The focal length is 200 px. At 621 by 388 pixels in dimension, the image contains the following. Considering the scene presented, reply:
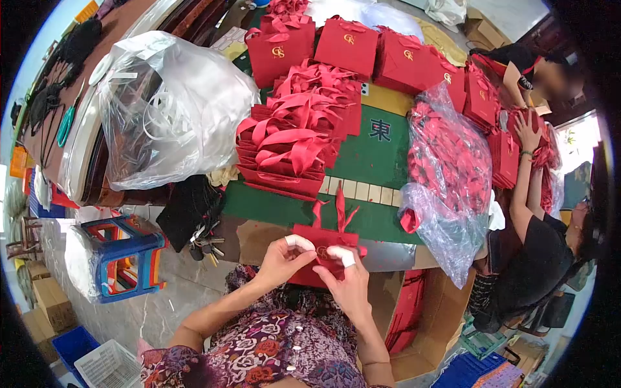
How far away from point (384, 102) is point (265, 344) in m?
0.587

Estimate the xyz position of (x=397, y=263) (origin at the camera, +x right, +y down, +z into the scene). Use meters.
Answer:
(0.231, 0.171, 0.420)

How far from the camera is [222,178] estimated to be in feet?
1.326

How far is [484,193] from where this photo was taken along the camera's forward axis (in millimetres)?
351

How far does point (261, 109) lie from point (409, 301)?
895 millimetres

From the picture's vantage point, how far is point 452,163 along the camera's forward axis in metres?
0.386

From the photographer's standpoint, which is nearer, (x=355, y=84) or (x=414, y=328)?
(x=355, y=84)

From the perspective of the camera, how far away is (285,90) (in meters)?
0.332

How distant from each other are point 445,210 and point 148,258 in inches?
44.48

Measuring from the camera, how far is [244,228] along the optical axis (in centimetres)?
42.9

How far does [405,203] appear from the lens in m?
0.390

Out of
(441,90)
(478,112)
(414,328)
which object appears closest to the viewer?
(441,90)

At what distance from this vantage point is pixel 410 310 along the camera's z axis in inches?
27.10

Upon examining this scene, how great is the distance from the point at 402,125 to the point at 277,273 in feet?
1.492

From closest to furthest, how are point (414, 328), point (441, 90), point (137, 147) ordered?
point (137, 147)
point (441, 90)
point (414, 328)

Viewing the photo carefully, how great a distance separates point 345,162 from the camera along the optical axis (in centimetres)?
44.0

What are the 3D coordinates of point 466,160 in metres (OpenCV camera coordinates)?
(0.410, -0.080, 0.365)

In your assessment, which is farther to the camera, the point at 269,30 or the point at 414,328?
the point at 414,328

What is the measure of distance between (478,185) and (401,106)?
295mm

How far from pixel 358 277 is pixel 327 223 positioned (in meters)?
0.157

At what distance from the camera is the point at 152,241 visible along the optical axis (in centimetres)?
72.0

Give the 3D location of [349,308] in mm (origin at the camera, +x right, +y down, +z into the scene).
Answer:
(84, 206, 303)

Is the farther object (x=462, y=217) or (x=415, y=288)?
(x=415, y=288)
